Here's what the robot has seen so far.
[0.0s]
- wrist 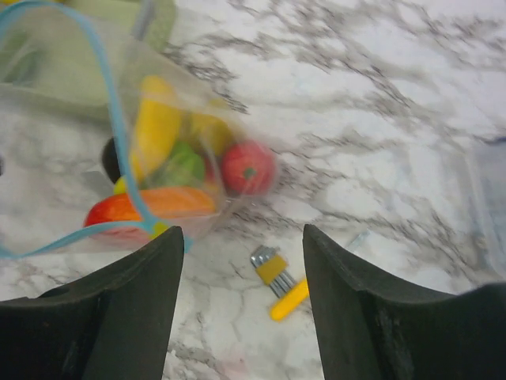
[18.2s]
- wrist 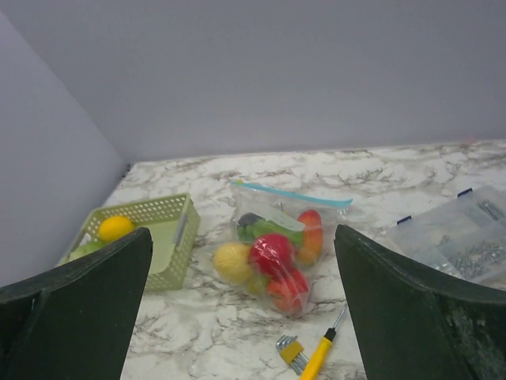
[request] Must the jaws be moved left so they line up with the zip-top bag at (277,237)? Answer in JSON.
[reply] {"value": false}
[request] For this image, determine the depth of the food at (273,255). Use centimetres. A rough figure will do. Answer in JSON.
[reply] {"value_cm": 50}
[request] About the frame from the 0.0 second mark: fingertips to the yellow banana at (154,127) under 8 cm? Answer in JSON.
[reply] {"value": false}
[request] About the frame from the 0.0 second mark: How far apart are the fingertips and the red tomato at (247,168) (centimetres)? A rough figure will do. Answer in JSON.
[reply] {"value_cm": 18}
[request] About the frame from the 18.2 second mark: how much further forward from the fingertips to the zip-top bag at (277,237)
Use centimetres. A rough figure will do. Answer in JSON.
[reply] {"value_cm": 19}
